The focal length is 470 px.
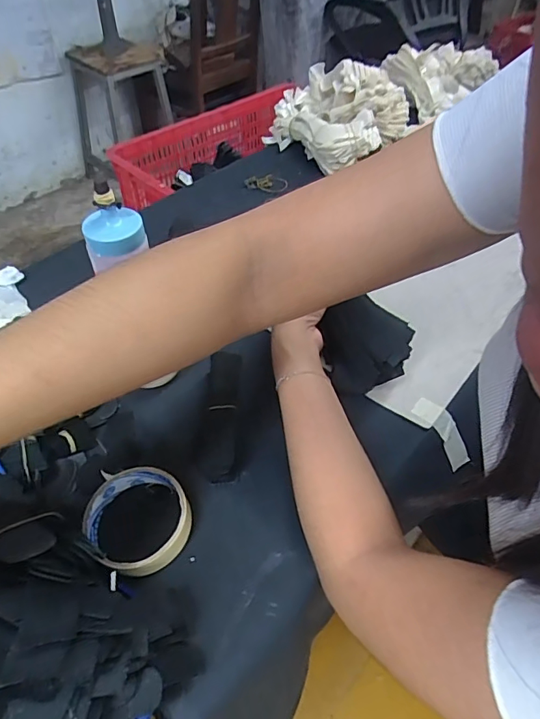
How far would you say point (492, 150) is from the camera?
9.14 inches

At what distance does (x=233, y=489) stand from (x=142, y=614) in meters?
0.123

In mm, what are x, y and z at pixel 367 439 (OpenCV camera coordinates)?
(92, 76, 448)

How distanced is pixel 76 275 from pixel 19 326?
390 mm

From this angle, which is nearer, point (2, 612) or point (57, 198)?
point (2, 612)

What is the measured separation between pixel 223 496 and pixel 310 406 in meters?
0.108

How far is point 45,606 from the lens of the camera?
27.0 centimetres

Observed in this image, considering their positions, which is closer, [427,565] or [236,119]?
[427,565]

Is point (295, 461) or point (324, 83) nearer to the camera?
point (295, 461)

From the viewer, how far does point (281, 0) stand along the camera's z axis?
1.814 meters

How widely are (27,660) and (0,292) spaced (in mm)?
424

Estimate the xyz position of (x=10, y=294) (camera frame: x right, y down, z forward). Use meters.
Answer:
(-0.301, -0.076, 0.548)

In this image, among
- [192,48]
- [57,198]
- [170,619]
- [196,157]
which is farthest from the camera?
[57,198]

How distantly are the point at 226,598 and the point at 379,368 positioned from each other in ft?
0.776

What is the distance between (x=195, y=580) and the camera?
0.378 m

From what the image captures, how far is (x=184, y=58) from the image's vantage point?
1.756 metres

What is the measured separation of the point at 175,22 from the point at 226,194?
1563mm

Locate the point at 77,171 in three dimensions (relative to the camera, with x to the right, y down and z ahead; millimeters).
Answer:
(-845, -822, 2068)

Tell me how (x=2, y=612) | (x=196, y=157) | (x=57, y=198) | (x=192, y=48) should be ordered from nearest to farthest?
(x=2, y=612)
(x=196, y=157)
(x=192, y=48)
(x=57, y=198)

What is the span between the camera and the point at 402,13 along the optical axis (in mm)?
1798

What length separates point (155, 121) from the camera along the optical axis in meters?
2.065

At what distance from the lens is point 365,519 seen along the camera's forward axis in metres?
0.332

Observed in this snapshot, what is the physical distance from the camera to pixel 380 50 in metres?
2.206
